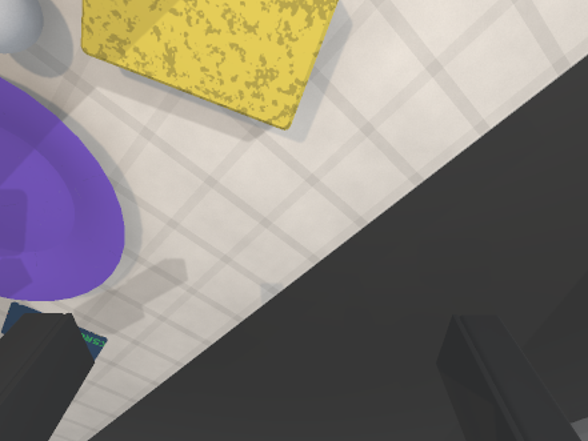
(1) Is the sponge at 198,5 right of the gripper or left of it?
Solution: Left.
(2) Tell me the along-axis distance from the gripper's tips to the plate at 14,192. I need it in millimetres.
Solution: 140 millimetres.
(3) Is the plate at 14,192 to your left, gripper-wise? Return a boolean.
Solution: True
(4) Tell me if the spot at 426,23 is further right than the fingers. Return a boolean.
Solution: True
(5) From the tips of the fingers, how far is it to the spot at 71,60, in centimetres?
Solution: 19.2 centimetres.
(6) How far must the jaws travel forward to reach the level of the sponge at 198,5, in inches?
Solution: 4.4 inches.
